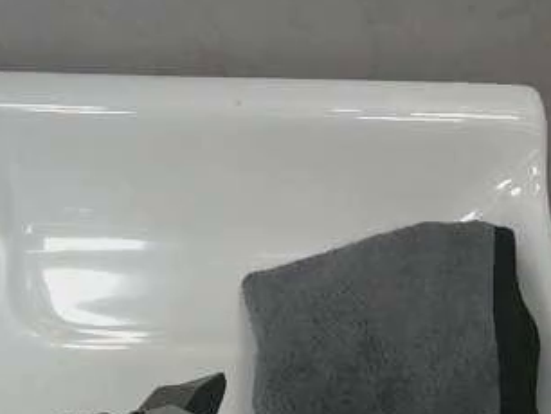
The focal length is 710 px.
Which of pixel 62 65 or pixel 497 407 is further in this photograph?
pixel 62 65

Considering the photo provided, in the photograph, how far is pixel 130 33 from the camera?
274mm

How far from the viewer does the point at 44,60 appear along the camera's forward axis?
0.929ft

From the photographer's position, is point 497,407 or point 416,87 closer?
point 497,407

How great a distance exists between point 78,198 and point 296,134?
3.48 inches

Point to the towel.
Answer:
(388,360)

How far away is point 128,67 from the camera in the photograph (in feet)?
0.934

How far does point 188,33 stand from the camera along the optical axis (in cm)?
27.4

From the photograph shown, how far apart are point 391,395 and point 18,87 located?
0.184 m

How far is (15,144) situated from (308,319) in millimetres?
132

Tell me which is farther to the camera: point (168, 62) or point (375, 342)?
point (168, 62)

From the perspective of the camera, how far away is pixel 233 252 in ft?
0.924

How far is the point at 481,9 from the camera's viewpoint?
26.3cm

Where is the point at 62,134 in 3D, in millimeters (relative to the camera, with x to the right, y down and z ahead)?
(-80, -28, 280)

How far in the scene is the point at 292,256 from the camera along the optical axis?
28.0cm

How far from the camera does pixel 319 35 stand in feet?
0.895

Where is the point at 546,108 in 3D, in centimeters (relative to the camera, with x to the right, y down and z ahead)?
(11.7, -4.3, 29.5)
